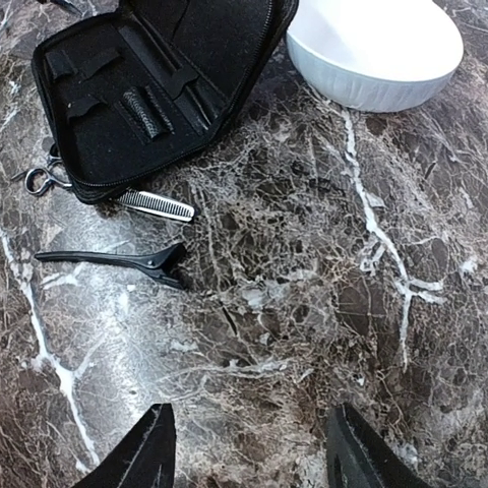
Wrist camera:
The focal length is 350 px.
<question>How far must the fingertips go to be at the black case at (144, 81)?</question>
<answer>25.1 cm</answer>
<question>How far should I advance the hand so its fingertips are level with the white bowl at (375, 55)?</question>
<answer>13.3 cm</answer>
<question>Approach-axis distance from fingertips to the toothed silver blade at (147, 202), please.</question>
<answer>14.6 cm</answer>
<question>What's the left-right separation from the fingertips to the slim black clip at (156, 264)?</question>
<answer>5.4 cm to the left</answer>
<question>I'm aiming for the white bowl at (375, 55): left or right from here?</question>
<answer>Right</answer>
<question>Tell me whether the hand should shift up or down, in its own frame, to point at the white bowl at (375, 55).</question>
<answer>Up</answer>
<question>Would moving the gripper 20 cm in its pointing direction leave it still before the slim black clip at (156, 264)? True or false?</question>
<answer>False</answer>
